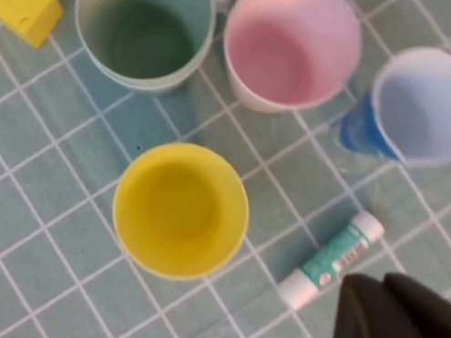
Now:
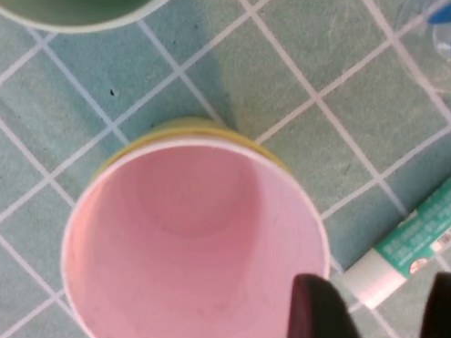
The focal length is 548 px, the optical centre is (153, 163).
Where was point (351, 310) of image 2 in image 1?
[283, 315]
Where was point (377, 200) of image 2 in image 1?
[301, 237]
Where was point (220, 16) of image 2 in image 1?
[209, 110]
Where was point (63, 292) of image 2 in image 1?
[85, 281]
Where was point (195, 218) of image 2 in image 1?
[183, 229]
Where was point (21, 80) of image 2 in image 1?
[83, 134]
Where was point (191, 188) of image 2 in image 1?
[182, 210]
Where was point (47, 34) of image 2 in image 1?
[104, 108]
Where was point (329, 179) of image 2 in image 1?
[270, 219]
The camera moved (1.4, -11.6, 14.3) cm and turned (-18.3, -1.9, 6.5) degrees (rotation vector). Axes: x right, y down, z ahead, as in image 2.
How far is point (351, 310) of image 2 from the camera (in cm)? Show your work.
In image 1: (283, 315)
Lens distortion: small
Without the rotation = (283, 315) rotated by (18.3, 1.9, -6.5) degrees = (304, 121)
Disparity in y = 121 - 310 = -189 px
Pixels from centre = 121 - 163 = -42 px
Depth = (focal length × move down - pixels from centre × move ahead) / disparity = (548 × (-11.6) - (-42) × 14.3) / (-189) = (-6356.8 - (-600.6)) / (-189) = -5756.2 / (-189) = 30.5 cm
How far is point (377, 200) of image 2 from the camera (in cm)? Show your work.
In image 1: (301, 237)
Lens distortion: small
Without the rotation = (301, 237) rotated by (18.3, 1.9, -6.5) degrees = (320, 42)
Disparity in y = 42 - 200 = -158 px
Pixels from centre = 42 - 163 = -121 px
Depth = (focal length × move down - pixels from centre × move ahead) / disparity = (548 × (-11.6) - (-121) × 14.3) / (-158) = (-6356.8 - (-1730.3)) / (-158) = -4626.5 / (-158) = 29.3 cm
